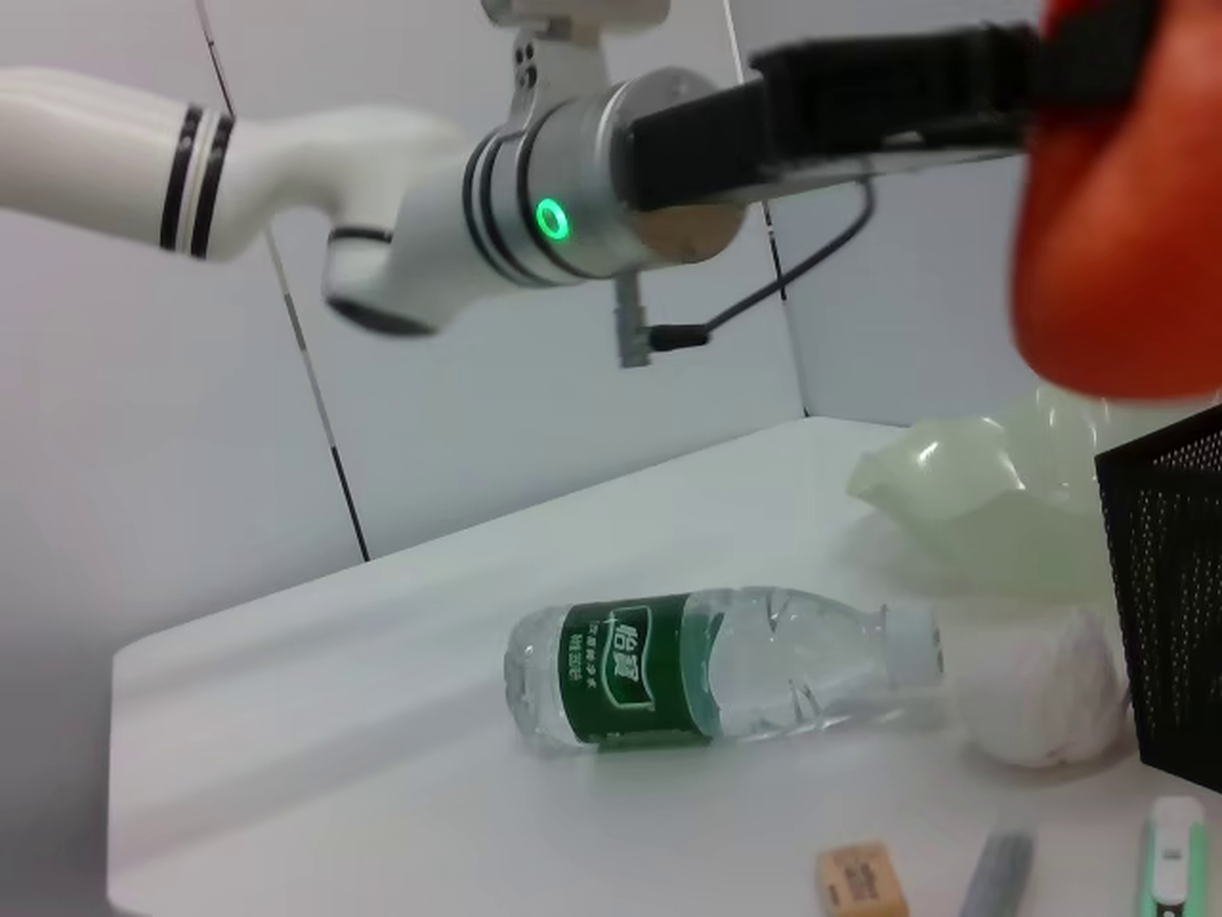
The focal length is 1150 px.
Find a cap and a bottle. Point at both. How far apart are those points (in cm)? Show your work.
Cap: at (909, 631), depth ≈ 44.1 cm
Bottle: at (718, 663), depth ≈ 45.0 cm
Offset in the image plane ≈ 7.3 cm
Depth offset = 45.0 - 44.1 = 0.9 cm
Distance = sqrt(offset in the image plane^2 + depth offset^2) = sqrt(7.3^2 + 0.9^2) = 7.4 cm
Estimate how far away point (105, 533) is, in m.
0.855
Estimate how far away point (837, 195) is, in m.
0.899
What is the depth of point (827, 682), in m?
0.444
